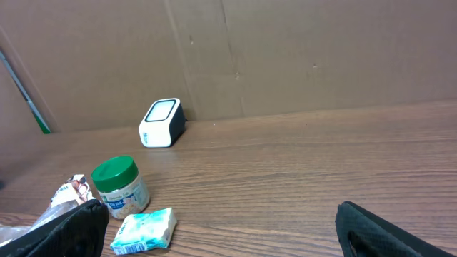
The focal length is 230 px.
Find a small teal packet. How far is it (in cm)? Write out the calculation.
Position in the image: (145, 232)
Edges: (115, 237), (174, 226)
Span in pixels = sqrt((174 - 115)^2 + (237 - 226)^2) = 60 px
Actual span ≈ 7.8 cm
Distance = focal length * actual span / span in pixels = 230 * 7.8 / 60 = 29.9 cm
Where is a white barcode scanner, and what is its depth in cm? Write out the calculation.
Position in the image: (162, 125)
Edges: (141, 122), (184, 122)
Span in pixels = 184 - 141 = 43 px
Actual span ≈ 11.1 cm
Distance = focal length * actual span / span in pixels = 230 * 11.1 / 43 = 59.4 cm
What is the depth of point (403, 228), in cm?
26.6
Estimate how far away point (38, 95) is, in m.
0.859
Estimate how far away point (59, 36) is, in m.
0.712
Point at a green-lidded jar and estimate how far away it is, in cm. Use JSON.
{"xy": [116, 177], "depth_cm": 34.3}
